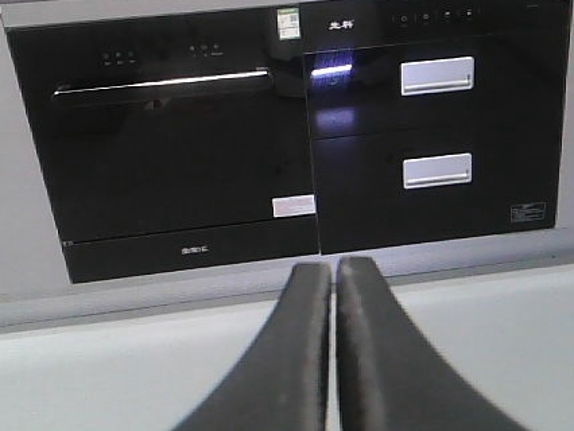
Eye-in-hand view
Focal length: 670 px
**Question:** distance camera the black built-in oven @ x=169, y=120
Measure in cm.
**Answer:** 145 cm

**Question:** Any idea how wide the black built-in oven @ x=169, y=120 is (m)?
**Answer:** 0.58 m

